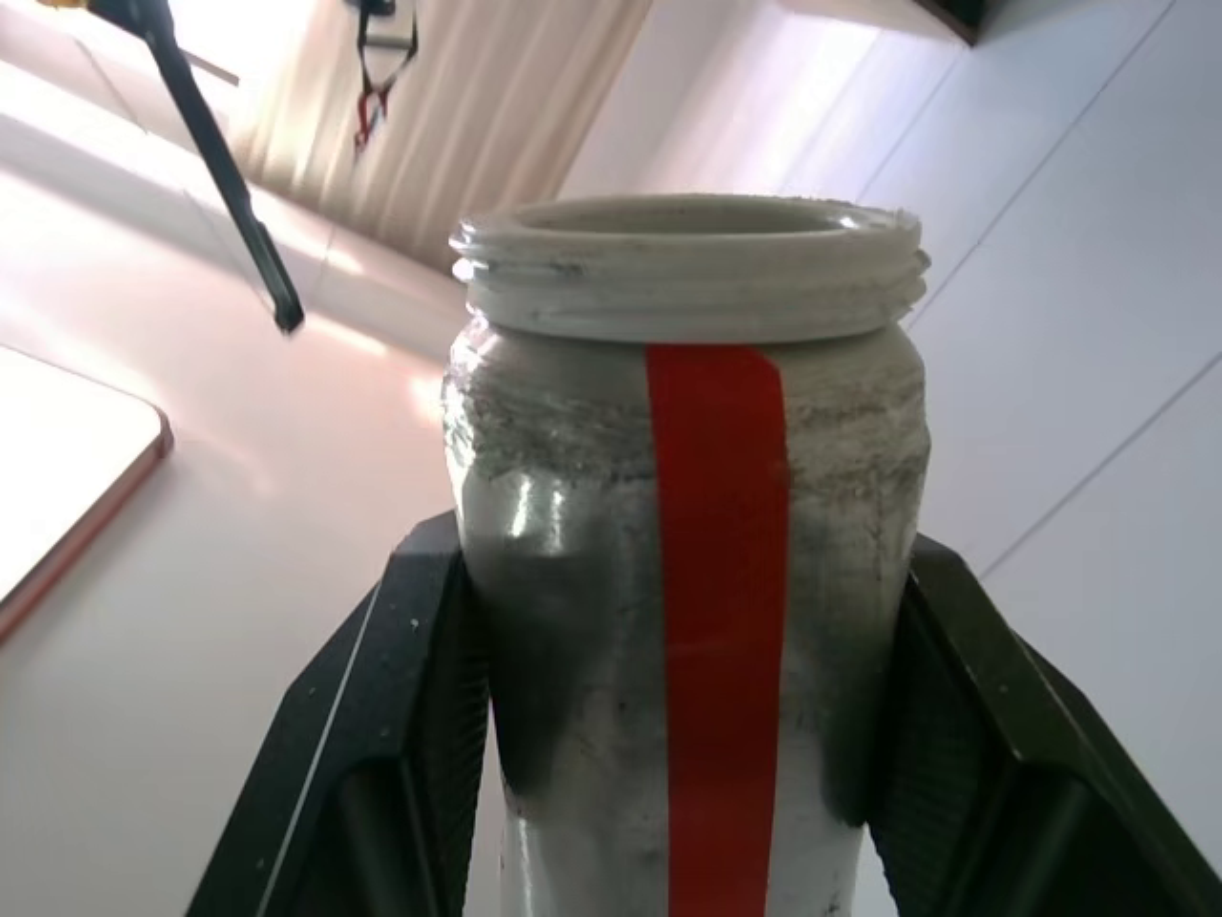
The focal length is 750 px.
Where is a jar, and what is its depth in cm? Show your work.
Location: (573, 574)
Edge pixels: (464, 555), (911, 555)
Size in pixels = 911 - 464 = 447 px
True size: about 4.2 cm
Distance = focal length * true size / size in pixels = 750 * 4.2 / 447 = 7.0 cm
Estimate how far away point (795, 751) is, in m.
0.07
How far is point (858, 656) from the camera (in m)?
0.07
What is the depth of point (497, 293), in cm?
6.6
